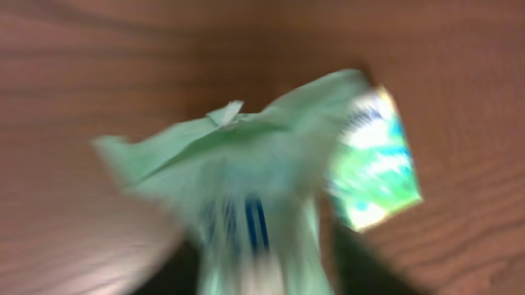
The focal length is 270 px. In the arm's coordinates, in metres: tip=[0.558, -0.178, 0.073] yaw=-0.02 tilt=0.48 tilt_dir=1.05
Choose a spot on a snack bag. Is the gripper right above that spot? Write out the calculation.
Snack bag: pixel (230, 168)
Where the gripper would land: (231, 201)
Error right in the image ≈ -0.001 m
Error up in the image ≈ 0.022 m
Image right, in the arm's axes = (cos(yaw), sin(yaw)) = (cos(-0.02), sin(-0.02)) = (1.000, -0.020)
Image up, in the arm's axes = (-sin(yaw), cos(yaw)) = (0.020, 1.000)
Move = error right * image right + error up * image up = -0.001 * (1.000, -0.020) + 0.022 * (0.020, 1.000) = (-0.001, 0.022) m
Goal = tip + move = (0.558, -0.178) + (-0.001, 0.022) = (0.557, -0.156) m
Length of the move = sqrt((-0.001)^2 + 0.022^2) = 0.022 m
Lined up (within 0.02 m)? 0.022 >= 0.02, so no
